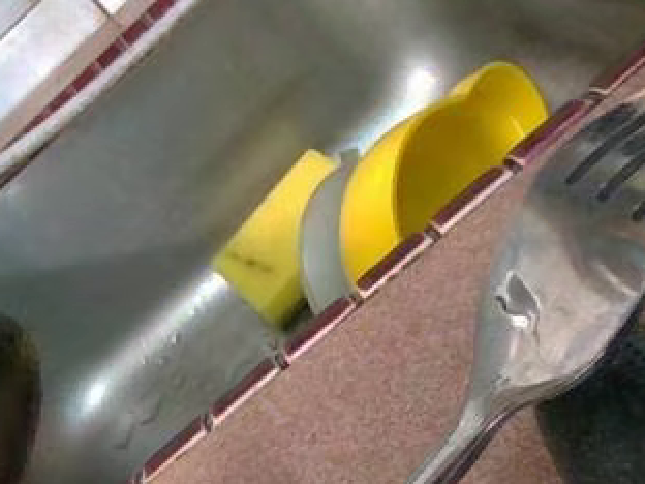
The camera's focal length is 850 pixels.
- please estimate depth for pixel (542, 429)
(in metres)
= 0.096
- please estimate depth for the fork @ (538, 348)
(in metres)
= 0.090
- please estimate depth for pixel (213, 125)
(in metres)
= 0.472
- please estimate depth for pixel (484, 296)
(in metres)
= 0.097
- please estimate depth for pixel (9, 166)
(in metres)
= 0.445
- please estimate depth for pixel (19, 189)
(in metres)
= 0.452
